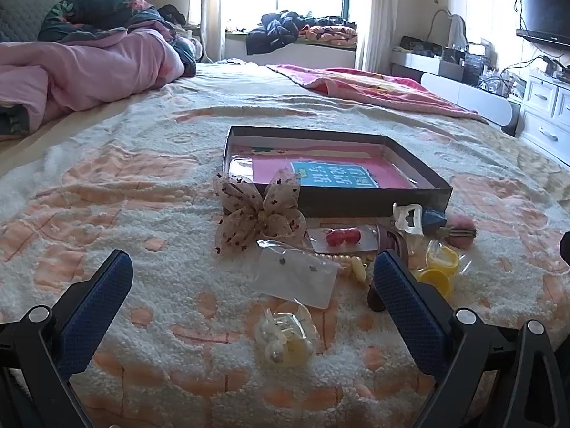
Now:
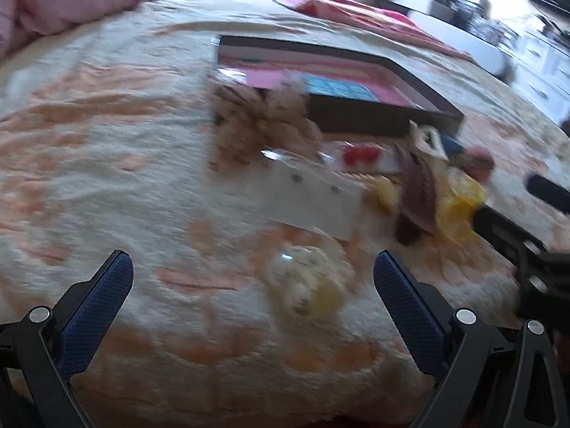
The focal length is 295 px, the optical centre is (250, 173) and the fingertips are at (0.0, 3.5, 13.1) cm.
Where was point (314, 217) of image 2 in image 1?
[296, 291]
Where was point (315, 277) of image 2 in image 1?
[285, 335]
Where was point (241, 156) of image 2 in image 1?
[242, 242]
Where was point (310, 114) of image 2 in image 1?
[300, 206]
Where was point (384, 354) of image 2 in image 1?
[346, 397]
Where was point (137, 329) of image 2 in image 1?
[153, 366]
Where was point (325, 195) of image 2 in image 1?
[305, 274]
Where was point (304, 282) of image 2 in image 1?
[278, 338]
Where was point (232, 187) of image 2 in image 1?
[233, 267]
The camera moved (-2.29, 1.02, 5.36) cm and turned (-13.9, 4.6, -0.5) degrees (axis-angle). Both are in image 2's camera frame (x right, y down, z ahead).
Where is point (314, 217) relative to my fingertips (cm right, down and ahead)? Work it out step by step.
In image 1: (296, 291)
Lens distortion: small
Corrected for the turn = (296, 291) rotated by (13.9, -4.6, 0.5) degrees = (269, 214)
Shift in x = 269 - 314 = -45 px
Pixels from centre = 269 - 250 = 19 px
Depth = (focal length * move right - pixels from centre * move ahead) / shift = (295 * (-2.29) - 19 * 5.36) / (-45) = (-675.55 - 101.84) / (-45) = -777.39 / (-45) = 17.3 cm
Right of the camera ≈ 3.9 cm
Down from the camera ≈ 2.7 cm
Offset = (right, down, depth) - fingertips = (3.9, 2.7, 17.3) - (0.0, 3.5, 13.1) = (3.9, -0.8, 4.2) cm
Is that point where the fingertips would close? no
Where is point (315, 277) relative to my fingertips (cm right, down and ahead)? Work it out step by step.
In image 1: (285, 335)
Lens distortion: large, but it has little effect on this depth
Corrected for the turn = (285, 335) rotated by (13.9, -4.6, 0.5) degrees = (258, 251)
Shift in x = 258 - 315 = -57 px
Pixels from centre = 258 - 250 = 8 px
Depth = (focal length * move right - pixels from centre * move ahead) / shift = (295 * (-2.29) - 8 * 5.36) / (-57) = (-675.55 - 42.88) / (-57) = -718.43 / (-57) = 12.6 cm
Right of the camera ≈ 2.9 cm
Down from the camera ≈ 4.7 cm
Offset = (right, down, depth) - fingertips = (2.9, 4.7, 12.6) - (0.0, 3.5, 13.1) = (2.9, 1.2, -0.5) cm
Is that point where the fingertips would close? maybe
